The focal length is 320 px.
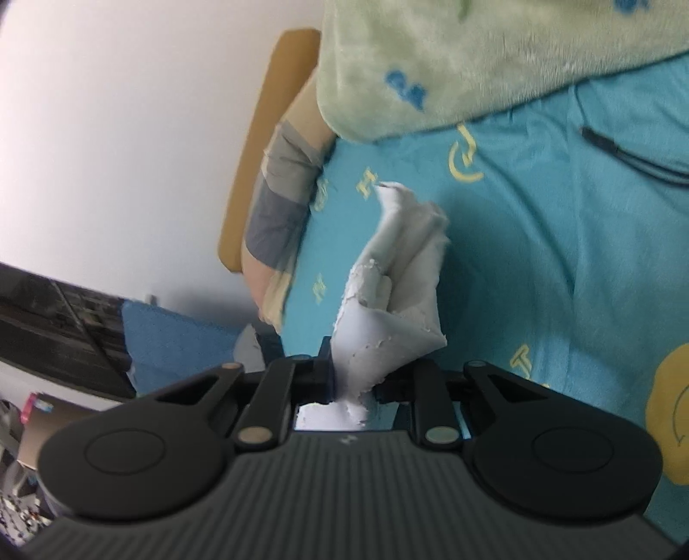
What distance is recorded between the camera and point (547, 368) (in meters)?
0.165

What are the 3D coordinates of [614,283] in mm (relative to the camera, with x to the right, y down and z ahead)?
(149, 8, 135)

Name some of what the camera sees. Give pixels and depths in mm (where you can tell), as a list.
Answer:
- striped pillow [283,206]: 690 mm
- mustard headboard [262,142]
- dark screen [56,331]
- white garment [396,275]
- teal bedsheet [560,258]: 177 mm
- black cable [624,159]

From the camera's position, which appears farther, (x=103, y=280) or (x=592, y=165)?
(x=103, y=280)

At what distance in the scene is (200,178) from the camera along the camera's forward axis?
1.026 meters

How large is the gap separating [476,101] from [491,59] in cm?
5.8

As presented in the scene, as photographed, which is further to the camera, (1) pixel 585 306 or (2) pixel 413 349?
(1) pixel 585 306

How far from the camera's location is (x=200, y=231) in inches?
44.11

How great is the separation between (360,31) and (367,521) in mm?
356

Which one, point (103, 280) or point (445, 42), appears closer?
point (445, 42)

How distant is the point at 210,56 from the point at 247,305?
3.303ft

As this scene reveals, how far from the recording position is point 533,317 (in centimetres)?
18.7

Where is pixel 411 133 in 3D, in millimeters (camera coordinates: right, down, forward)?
(78, -175, 381)

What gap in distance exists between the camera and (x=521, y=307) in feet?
0.654

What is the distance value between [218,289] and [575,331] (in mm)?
1304

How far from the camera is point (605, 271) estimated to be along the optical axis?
0.142 m

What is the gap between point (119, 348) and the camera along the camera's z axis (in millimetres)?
1370

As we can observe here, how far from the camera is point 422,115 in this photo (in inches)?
12.25
